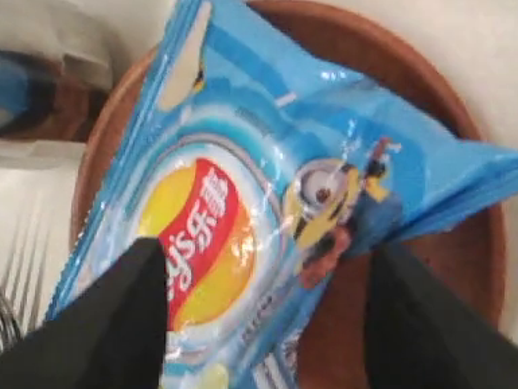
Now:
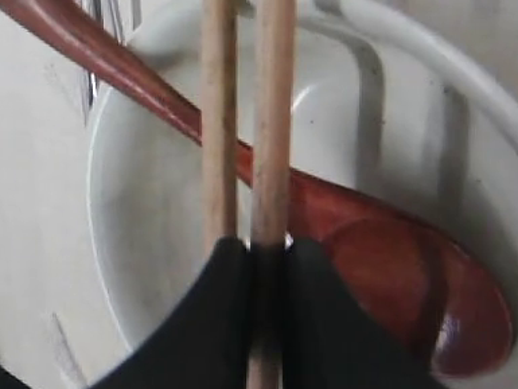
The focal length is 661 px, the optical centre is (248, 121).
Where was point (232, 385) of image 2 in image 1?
on the gripper
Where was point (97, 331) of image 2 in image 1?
out of view
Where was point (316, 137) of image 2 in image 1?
out of view
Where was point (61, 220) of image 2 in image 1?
out of view
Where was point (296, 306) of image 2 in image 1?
on the gripper
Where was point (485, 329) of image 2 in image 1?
out of view
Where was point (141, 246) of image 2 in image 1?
out of view
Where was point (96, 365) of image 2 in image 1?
out of view
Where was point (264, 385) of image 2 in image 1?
on the gripper
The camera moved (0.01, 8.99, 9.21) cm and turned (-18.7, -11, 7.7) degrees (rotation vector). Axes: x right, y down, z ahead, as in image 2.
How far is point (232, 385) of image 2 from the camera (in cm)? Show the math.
Same point in image 1: it moves with the camera, so can't triangulate
Depth by eye ≈ 7.2 cm
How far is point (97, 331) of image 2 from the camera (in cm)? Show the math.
Same point in image 1: out of view, so can't triangulate
Depth by eye ≈ 28.9 cm
